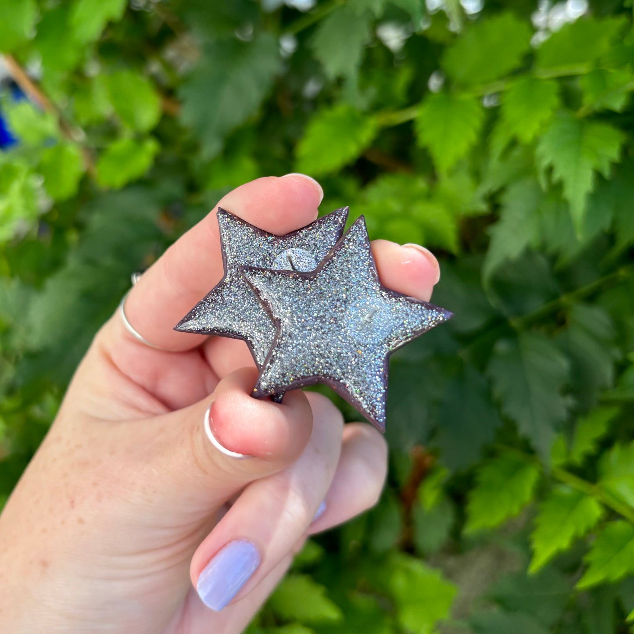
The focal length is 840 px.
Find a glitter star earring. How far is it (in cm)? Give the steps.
Position in the image: (338, 324)
Edge pixels: (267, 311), (450, 317)
Size in the image = sqrt((450 - 267)**2 + (317 - 311)**2) = 183 px
Real size ~ 4.2 cm
Depth = focal length * real size / size in the image = 840 * 4.2 / 183 = 19.3 cm
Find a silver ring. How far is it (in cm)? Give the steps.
Position in the image: (131, 327)
Edge pixels: (125, 294), (155, 349)
Size in the image = sqrt((155 - 125)**2 + (349 - 294)**2) = 63 px
Real size ~ 1.9 cm
Depth = focal length * real size / size in the image = 840 * 1.9 / 63 = 25.3 cm
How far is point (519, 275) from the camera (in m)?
0.288
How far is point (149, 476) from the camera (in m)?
0.210
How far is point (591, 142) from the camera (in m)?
0.236
